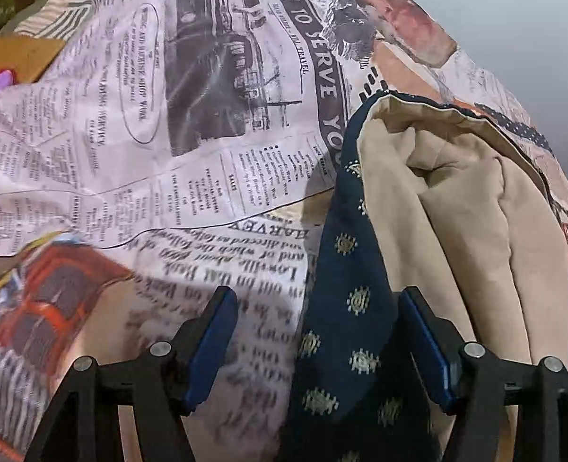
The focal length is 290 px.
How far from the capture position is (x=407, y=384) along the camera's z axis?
8.4cm

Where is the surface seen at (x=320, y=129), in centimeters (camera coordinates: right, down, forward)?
(2.6, -7.4, 20.1)

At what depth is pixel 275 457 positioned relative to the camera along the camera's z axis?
0.284 ft

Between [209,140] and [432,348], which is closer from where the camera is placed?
[432,348]

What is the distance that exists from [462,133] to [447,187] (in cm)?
6.6

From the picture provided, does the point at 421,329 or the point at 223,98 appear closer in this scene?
the point at 421,329

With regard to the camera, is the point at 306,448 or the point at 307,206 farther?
the point at 307,206

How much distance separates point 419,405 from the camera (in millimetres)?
79

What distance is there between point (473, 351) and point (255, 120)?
0.580 feet

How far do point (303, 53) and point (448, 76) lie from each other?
0.192 meters

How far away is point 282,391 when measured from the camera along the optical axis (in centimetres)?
9.7

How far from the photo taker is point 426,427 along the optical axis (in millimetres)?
75

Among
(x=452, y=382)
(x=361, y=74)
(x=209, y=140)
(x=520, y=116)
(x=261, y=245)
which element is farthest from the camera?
(x=520, y=116)

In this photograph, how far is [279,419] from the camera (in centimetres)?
9.2

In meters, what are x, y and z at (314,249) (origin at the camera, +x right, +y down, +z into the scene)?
(0.016, 0.010, 0.149)

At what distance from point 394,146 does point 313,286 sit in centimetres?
9.0

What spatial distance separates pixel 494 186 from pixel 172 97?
0.638ft

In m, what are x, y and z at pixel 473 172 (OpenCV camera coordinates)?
(0.087, -0.027, 0.112)

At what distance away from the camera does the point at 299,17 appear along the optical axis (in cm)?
20.5

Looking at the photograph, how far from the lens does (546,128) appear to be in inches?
38.50

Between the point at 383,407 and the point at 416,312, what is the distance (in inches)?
1.41

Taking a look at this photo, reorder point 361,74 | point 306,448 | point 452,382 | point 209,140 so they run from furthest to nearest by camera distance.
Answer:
point 361,74 → point 209,140 → point 306,448 → point 452,382

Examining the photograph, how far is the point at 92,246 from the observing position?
12.9cm
